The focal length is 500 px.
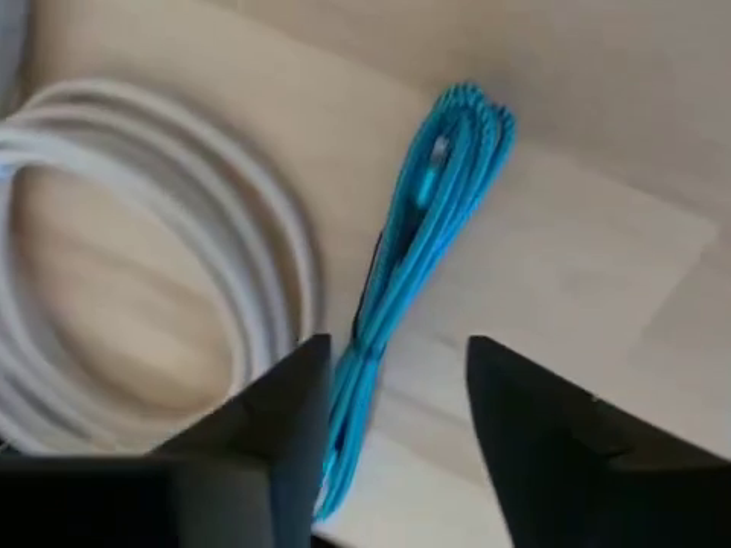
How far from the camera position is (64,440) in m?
0.196

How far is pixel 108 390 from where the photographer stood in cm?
20.8

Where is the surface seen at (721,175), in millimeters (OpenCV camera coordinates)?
(91, -25, 127)

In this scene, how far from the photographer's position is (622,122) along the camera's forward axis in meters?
0.127

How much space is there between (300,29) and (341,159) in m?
0.037

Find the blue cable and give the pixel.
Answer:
(408,259)

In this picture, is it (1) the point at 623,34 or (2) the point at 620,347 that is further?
(2) the point at 620,347

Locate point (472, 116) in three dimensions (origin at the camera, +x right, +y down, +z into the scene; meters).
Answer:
(0.028, -0.041, 0.128)

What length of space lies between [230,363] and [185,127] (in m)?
0.089

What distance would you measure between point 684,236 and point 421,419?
10.3 cm

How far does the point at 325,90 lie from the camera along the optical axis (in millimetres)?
141

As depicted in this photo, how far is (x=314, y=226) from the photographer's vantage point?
16.0 centimetres

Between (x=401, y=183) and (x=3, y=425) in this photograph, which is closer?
(x=401, y=183)

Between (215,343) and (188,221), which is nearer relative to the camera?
(188,221)

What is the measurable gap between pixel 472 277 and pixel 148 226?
11.4 centimetres

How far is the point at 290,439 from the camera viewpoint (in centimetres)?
6.5

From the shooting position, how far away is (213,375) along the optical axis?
197mm

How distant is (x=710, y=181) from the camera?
0.421 ft
